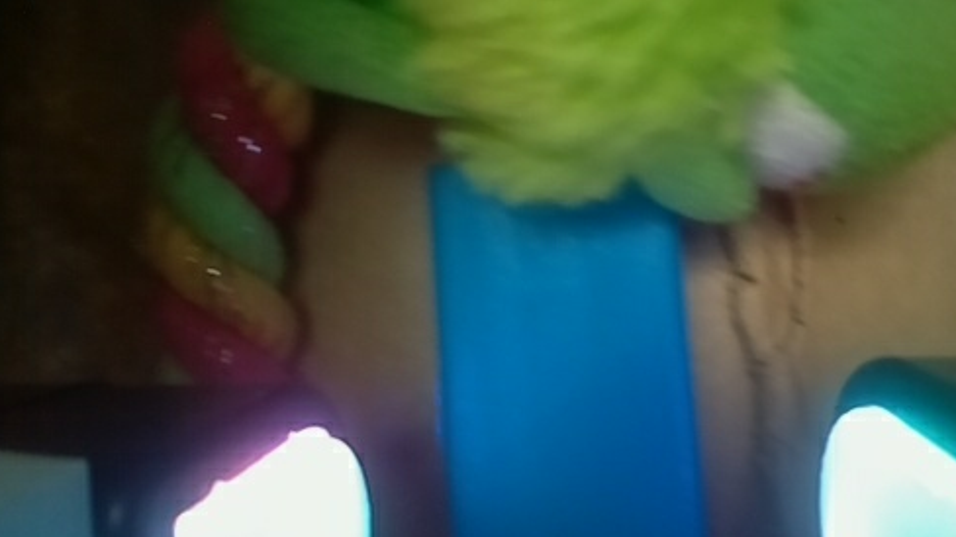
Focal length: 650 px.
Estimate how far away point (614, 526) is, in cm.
8.1
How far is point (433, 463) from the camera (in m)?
0.100
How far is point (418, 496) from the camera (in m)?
0.099
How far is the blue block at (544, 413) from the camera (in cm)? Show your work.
True size ~ 3.2 cm
Opposite edges: (444, 421), (692, 402)
Apparent size = sqrt((692 - 444)**2 + (421 - 402)**2) = 249 px
Distance = focal length * true size / apparent size = 650 * 3.2 / 249 = 8.4 cm
